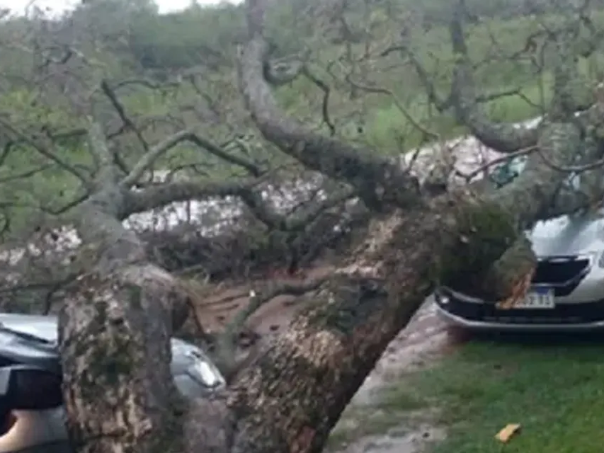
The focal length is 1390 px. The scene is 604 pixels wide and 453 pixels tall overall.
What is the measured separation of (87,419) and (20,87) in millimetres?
5922

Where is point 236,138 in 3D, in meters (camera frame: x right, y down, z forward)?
(-0.48, -0.65, 10.32)

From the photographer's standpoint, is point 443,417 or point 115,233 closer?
point 115,233

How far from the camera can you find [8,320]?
6.04 m

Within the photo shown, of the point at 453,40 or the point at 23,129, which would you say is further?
the point at 453,40

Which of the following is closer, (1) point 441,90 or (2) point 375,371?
(2) point 375,371

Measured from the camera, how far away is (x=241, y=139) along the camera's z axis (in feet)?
34.0

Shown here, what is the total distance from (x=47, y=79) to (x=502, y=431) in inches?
169

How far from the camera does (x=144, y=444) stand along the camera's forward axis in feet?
16.5

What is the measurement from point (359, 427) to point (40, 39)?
385 centimetres

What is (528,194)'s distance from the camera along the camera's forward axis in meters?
8.39

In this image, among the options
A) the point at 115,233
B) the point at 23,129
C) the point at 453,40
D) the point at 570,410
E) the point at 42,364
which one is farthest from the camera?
the point at 453,40

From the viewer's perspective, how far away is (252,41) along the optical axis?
8470 mm

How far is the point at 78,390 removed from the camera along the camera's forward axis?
5.08 m

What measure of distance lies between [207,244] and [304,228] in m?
1.65

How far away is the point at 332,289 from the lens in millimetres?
6295

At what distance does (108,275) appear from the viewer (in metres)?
5.81

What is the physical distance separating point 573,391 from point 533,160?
61.8 inches

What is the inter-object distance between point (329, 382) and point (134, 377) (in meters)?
1.03

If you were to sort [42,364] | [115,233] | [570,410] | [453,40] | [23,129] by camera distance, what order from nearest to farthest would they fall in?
[42,364] → [115,233] → [570,410] → [23,129] → [453,40]

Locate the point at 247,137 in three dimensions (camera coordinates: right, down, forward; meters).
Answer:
(-0.41, -0.67, 10.42)

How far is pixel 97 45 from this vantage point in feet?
36.4

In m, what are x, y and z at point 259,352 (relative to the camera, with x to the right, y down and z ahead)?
(-0.19, 0.56, 6.17)
